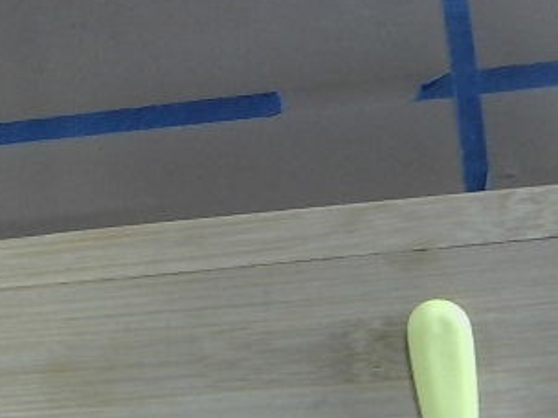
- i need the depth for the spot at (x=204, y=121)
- I'd estimate 14 inches.
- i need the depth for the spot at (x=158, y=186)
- I'd estimate 14 inches.
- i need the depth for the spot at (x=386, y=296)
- I'd estimate 13 inches.
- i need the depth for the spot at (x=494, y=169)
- I'd estimate 13 inches.
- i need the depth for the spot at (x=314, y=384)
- I'd estimate 13 inches.
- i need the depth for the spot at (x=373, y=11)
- I'd estimate 14 inches.
